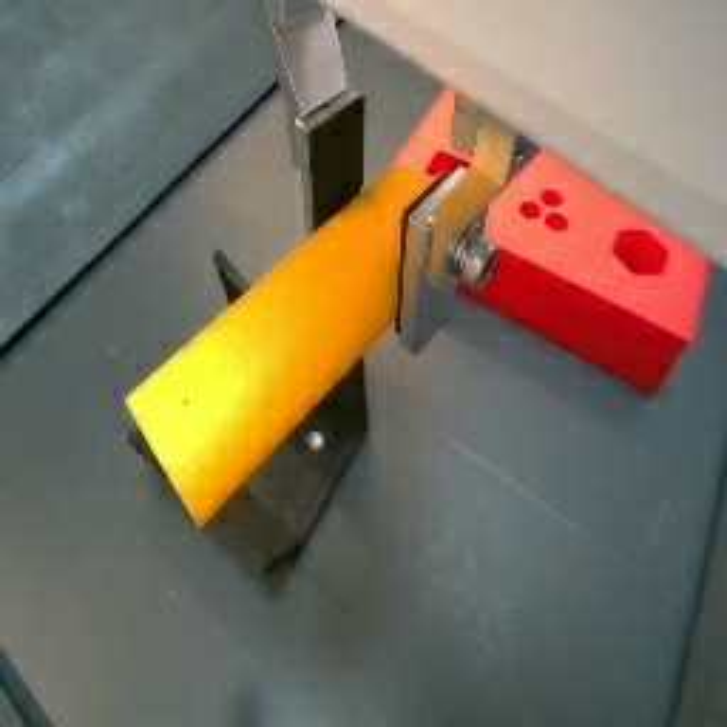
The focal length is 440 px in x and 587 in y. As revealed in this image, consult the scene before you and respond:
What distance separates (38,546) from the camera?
298mm

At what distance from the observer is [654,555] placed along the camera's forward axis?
26.8 cm

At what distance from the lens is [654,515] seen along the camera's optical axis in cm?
27.8

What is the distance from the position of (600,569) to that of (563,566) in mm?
22

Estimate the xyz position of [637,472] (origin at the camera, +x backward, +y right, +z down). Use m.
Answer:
(-0.290, 0.186, 0.054)

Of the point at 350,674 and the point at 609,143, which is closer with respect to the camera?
the point at 609,143

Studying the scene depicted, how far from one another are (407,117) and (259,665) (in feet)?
1.354

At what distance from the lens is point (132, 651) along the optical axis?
266mm

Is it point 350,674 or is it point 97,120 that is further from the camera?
point 97,120

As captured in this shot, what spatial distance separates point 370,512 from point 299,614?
0.065 meters

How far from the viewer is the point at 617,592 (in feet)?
0.854

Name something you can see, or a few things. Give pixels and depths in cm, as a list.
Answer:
- fixture (296, 484): 29.7 cm

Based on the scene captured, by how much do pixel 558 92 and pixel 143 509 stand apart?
12.47 inches

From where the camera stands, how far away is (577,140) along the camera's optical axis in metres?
0.063

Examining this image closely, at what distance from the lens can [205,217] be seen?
0.430 meters

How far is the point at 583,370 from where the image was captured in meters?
0.326

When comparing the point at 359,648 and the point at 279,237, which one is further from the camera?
the point at 279,237

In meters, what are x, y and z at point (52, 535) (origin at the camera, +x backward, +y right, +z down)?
(-0.301, -0.208, 0.089)
